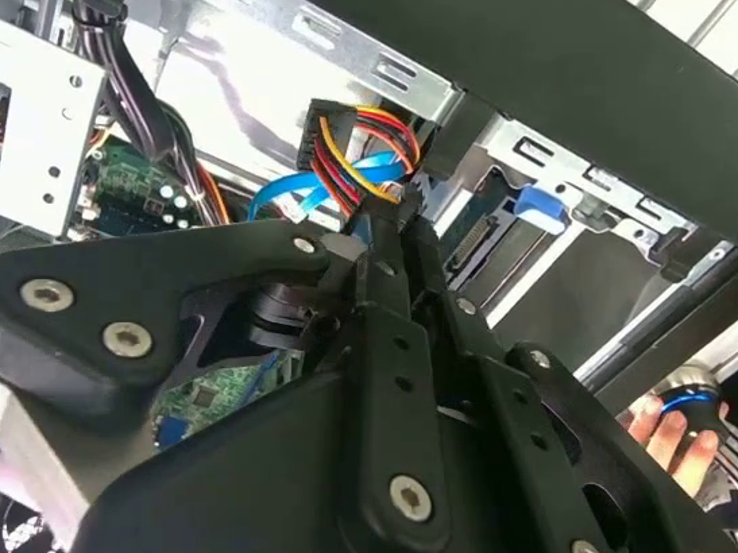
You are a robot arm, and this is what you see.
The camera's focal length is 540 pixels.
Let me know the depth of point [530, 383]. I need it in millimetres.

105 mm

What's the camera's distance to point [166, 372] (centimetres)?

7.2 cm

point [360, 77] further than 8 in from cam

no

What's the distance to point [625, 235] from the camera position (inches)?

7.3 in

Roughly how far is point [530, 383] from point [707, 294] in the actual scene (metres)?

0.118 m

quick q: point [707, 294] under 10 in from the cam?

yes

